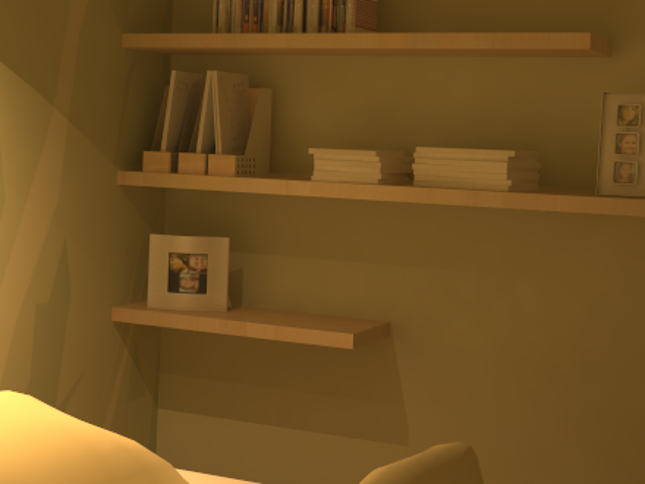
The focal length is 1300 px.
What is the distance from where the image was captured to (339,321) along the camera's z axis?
147 inches

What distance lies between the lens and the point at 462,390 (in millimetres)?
3717

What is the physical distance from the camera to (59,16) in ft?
11.2

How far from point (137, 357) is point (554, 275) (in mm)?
1262

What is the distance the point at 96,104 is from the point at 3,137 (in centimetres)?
45

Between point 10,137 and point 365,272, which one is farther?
point 365,272

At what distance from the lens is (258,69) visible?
12.8 ft

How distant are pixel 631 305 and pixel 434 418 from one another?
2.08 feet

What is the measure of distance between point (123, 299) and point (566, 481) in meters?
1.34

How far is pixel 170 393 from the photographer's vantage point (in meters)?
4.07

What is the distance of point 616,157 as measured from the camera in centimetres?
336

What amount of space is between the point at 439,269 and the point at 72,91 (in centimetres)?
114

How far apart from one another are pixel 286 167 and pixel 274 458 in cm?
87

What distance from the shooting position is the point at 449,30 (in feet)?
12.0

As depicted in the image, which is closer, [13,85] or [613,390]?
[13,85]

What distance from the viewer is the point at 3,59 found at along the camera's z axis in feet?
10.5

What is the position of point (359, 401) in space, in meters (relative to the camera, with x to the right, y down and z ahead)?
(0.10, 0.46, 3.83)

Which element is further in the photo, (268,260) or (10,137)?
(268,260)

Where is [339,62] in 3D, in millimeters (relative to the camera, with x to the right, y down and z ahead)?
(49, -524, 3796)

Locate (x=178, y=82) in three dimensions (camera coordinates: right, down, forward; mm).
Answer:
(-418, -462, 3737)

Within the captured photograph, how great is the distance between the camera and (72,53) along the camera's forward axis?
11.4 feet

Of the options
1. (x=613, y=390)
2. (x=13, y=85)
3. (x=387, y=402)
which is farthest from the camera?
(x=387, y=402)

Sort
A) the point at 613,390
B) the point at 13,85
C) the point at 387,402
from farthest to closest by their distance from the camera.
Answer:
the point at 387,402 → the point at 613,390 → the point at 13,85
